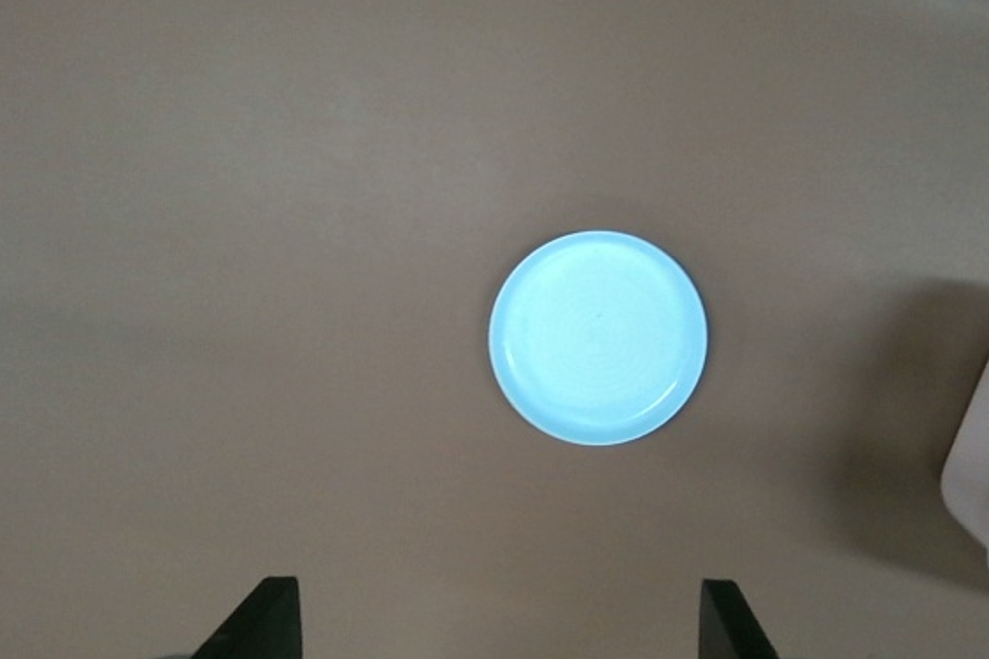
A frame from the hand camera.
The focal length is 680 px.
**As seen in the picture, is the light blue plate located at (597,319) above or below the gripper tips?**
Above.

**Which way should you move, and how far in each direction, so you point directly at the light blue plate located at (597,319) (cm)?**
6 centimeters right, 6 centimeters up.

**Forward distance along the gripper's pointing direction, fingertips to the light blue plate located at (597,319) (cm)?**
About 44 centimeters.

